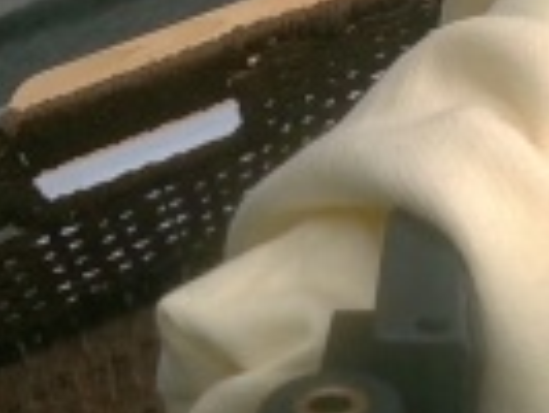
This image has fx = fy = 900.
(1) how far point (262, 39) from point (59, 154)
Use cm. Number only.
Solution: 8.4
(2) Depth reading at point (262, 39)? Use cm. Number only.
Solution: 33.6
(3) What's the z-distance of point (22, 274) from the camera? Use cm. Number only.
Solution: 38.5
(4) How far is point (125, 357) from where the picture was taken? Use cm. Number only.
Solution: 39.7
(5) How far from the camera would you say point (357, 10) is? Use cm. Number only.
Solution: 33.9
